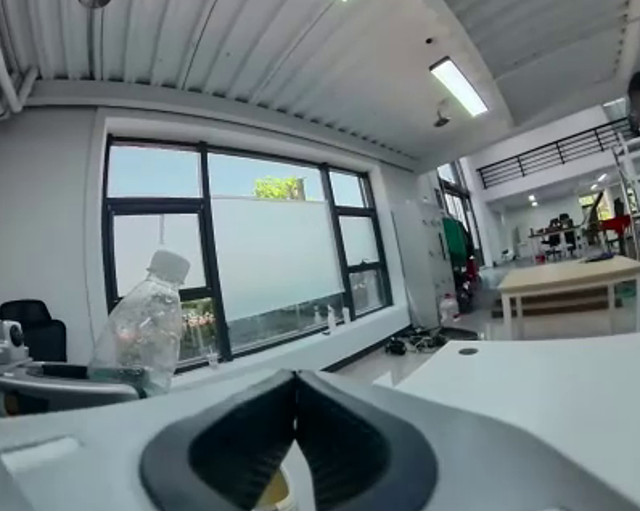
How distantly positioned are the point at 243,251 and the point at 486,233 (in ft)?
15.259

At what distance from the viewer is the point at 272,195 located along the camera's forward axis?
260.1 centimetres

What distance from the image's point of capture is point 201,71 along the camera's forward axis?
1.549 meters

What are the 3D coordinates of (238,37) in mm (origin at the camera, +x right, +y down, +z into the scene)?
(-554, -1580, 1333)

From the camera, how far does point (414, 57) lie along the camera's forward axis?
1751 mm

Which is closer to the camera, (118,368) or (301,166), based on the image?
(118,368)

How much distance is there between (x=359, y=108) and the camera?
8.146ft

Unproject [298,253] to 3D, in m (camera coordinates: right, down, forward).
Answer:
(-0.239, -0.026, 2.675)

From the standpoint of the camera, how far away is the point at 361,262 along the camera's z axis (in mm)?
3280

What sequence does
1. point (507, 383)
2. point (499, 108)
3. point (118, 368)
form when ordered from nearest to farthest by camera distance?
point (118, 368) → point (507, 383) → point (499, 108)

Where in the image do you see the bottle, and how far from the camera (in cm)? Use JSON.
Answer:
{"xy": [147, 320], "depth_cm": 14.7}

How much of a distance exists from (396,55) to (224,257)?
2.398 meters

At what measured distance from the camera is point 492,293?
3563mm

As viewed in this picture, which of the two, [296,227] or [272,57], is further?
[296,227]

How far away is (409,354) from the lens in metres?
2.441

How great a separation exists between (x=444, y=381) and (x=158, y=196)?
226.2cm

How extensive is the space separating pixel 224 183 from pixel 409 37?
2.131 m

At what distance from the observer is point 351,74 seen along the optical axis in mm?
1932
